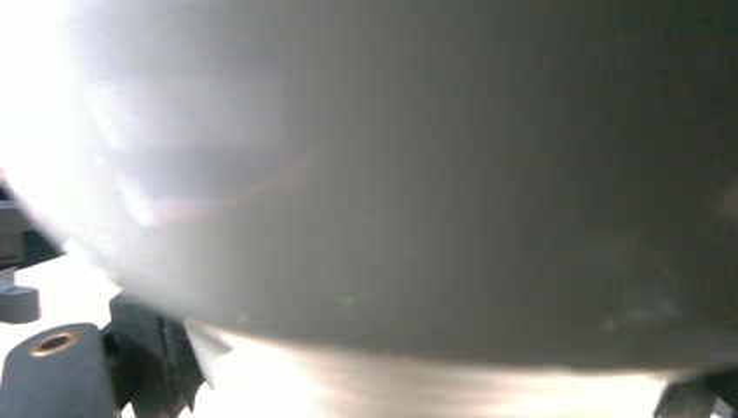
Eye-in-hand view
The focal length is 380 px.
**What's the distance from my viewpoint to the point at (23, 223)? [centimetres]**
25.7 centimetres

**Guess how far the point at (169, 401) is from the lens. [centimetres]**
7.8 centimetres

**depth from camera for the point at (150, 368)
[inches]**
3.0 inches

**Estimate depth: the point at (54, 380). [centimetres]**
6.1 centimetres

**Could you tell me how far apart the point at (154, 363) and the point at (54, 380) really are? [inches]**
0.6 inches

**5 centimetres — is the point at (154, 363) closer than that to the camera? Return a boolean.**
False

